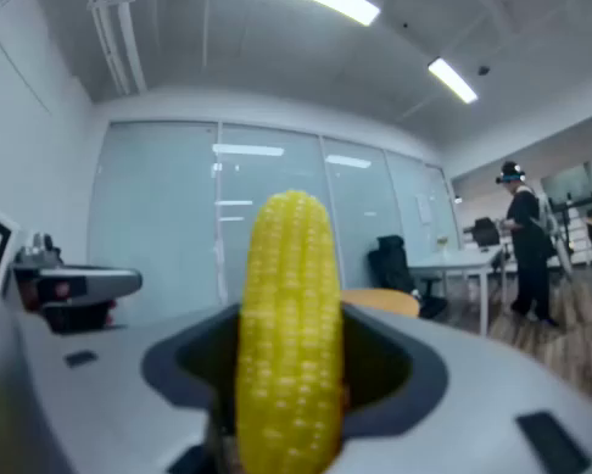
Say how far pixel 436,94 is from pixel 126,157. Answer in m. Roughly is fine. Digits only. -> 4.1
camera-to-pixel 409,127 minus camera-to-pixel 126,157, in m? Roughly is fine. Digits only. -> 1.7
What distance is there between pixel 430,124 and pixel 409,127, in m? Roughly is fine. Digits only. -> 1.0
Say how far pixel 213,230 is from pixel 143,200. Answer in m. Roughly is fine. Digits only. -> 0.6
Which is the more distant of pixel 363,150 and pixel 143,200? -> pixel 363,150
